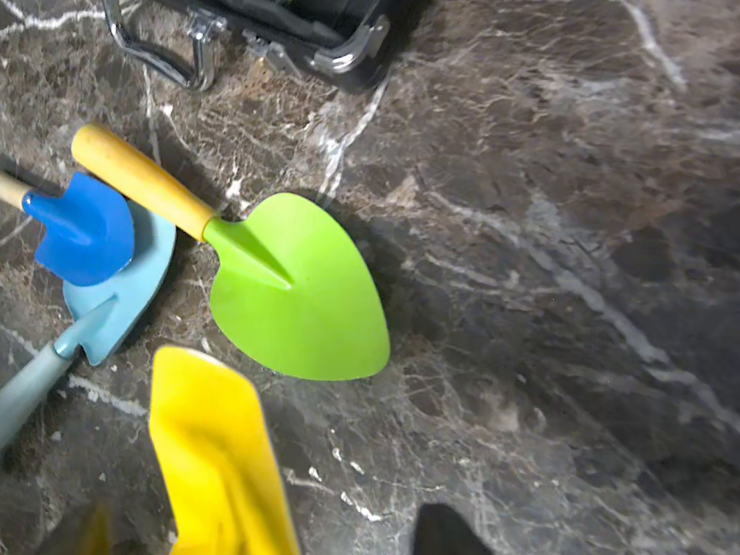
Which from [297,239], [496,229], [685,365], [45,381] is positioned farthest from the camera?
[45,381]

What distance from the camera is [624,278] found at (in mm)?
191

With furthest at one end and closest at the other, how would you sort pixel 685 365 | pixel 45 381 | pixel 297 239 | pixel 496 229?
pixel 45 381, pixel 297 239, pixel 496 229, pixel 685 365

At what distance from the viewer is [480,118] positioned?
0.216m

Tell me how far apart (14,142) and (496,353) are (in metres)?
0.371

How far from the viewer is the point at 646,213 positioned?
192 millimetres

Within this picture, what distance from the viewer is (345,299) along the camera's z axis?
20.9 cm

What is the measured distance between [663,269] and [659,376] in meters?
0.032

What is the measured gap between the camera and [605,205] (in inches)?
7.74

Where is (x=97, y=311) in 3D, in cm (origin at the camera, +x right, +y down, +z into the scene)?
(-15.5, 1.9, 25.5)

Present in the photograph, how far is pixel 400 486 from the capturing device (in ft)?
0.660

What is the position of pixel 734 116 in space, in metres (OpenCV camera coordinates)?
(0.114, -0.050, 0.190)

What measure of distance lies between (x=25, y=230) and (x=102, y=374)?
134 mm

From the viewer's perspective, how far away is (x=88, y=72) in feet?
1.028

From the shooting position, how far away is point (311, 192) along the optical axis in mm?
237

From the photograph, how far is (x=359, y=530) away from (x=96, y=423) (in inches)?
6.20

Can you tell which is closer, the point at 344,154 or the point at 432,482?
the point at 432,482

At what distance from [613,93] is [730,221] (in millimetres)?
54

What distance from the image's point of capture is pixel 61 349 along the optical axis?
25.2 cm

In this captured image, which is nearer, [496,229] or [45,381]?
[496,229]

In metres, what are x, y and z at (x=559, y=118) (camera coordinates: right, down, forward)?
(0.069, -0.057, 0.207)

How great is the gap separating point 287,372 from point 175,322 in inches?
3.12

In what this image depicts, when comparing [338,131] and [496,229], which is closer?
[496,229]
